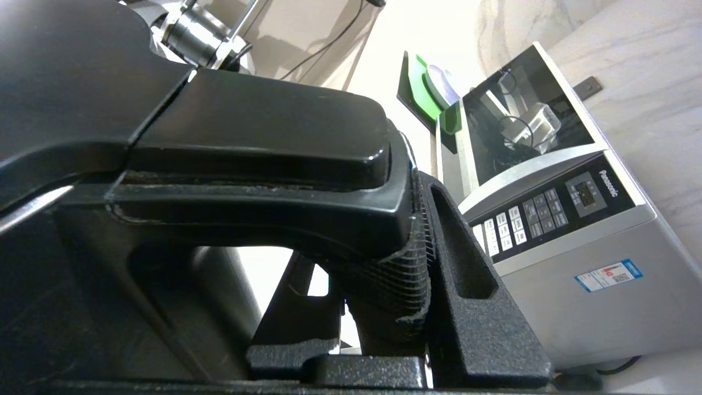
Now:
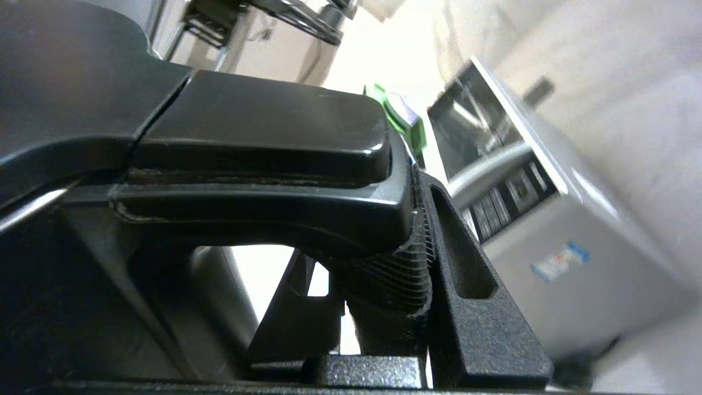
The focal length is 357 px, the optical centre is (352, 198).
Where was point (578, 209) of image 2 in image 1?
[649, 223]
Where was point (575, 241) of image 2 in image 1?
[632, 255]
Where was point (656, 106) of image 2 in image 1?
out of view
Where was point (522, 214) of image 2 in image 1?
[583, 219]
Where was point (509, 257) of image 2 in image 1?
[555, 263]
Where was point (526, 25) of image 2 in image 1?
[580, 15]
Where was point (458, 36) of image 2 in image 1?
[506, 17]
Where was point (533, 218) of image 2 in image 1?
[596, 224]
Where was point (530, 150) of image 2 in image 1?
[599, 152]
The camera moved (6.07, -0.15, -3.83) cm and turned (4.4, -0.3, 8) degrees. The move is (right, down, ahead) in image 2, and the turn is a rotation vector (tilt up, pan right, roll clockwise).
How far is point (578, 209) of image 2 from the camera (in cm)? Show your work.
Match in image 1: (649, 223)
Lens distortion: small
With the camera's turn undone = (649, 223) rotated by (-4.4, 0.3, -8) degrees = (656, 209)
Shift in x = 656 − 578 = 78 px
Pixels from centre = 656 − 352 = 304 px
Depth = (focal length × move right − pixels from centre × move ahead) ÷ shift = (357 × 6.07 − 304 × (-3.83)) ÷ 78 = (2166.99 − (-1164.32)) ÷ 78 = 3331.31 ÷ 78 = 42.7 cm
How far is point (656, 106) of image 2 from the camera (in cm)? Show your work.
Match in image 1: out of view, so can't triangulate
Depth ≈ 71.7 cm
